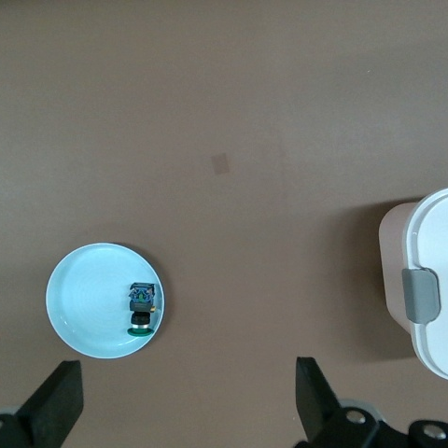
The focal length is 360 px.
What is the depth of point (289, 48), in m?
0.544
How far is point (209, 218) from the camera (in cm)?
56.8
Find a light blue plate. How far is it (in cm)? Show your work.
Position in the image: (81, 299)
Edges: (63, 259), (146, 342)
Span in pixels = √((146 − 63)² + (342 − 259)²) = 117 px
Actual span ≈ 18.5 cm
Depth = focal length × actual span / span in pixels = 360 × 18.5 / 117 = 56.9 cm
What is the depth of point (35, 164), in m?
0.562
